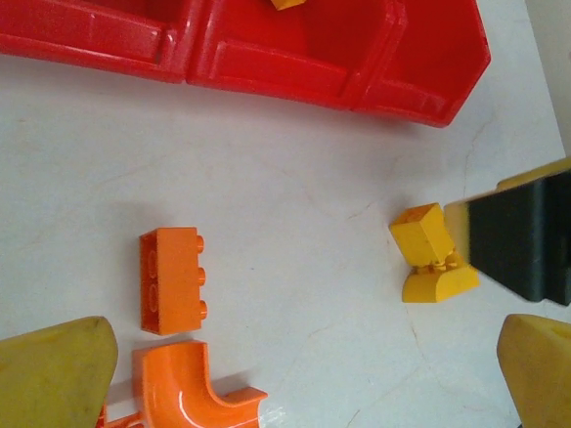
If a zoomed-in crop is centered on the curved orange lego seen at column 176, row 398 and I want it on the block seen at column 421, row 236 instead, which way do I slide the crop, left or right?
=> right
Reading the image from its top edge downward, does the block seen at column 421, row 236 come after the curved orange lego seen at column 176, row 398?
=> no
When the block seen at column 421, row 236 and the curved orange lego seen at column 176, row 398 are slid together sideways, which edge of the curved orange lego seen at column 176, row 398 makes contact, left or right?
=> right
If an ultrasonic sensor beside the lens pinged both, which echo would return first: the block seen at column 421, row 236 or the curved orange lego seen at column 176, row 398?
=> the curved orange lego
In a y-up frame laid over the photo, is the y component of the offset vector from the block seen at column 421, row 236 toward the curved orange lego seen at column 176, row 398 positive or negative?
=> negative
